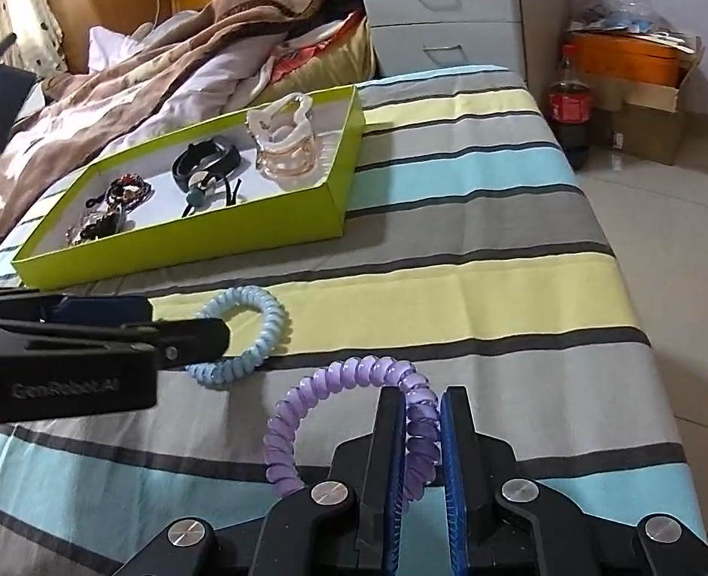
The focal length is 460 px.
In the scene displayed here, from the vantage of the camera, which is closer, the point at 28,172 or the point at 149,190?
the point at 149,190

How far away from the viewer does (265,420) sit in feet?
0.59

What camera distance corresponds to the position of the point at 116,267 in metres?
0.28

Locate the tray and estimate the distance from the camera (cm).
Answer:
[180, 246], 26.4 cm

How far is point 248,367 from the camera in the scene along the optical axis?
195mm

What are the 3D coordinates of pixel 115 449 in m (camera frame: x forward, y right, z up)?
(0.187, -0.114, -0.074)

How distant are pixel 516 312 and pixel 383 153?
0.17 metres

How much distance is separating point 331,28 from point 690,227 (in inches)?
38.99

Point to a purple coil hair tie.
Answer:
[345,406]

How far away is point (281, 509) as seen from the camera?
73 millimetres

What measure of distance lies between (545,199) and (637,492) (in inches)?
6.24

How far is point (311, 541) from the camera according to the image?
0.213 feet

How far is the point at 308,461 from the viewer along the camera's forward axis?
6.31 inches

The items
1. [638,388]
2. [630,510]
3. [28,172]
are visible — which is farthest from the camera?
[28,172]

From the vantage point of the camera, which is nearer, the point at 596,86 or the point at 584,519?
the point at 584,519

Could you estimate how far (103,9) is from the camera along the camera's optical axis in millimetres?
1702

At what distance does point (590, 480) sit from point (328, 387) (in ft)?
0.29

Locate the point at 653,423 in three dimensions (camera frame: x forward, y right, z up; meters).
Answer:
(0.129, 0.100, -0.047)

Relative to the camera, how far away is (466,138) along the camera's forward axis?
29.3 centimetres
